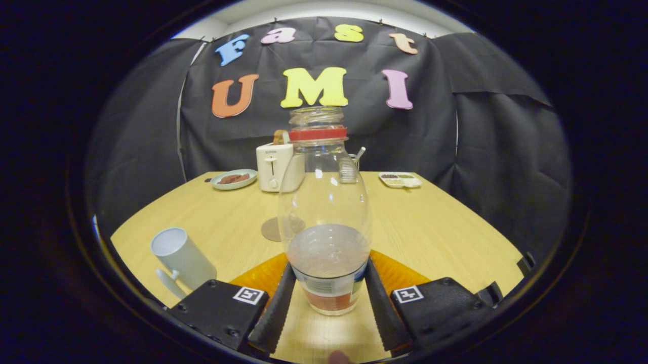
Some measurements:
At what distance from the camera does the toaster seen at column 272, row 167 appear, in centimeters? 45.0 cm
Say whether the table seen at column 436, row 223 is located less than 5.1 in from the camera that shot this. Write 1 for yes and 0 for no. 0
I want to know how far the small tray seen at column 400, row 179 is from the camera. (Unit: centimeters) 58.7 cm
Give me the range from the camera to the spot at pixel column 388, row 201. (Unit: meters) 0.447 m
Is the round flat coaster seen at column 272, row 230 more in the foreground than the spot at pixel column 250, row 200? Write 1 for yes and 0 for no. 1
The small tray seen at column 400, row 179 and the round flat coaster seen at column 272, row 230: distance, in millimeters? 495 mm
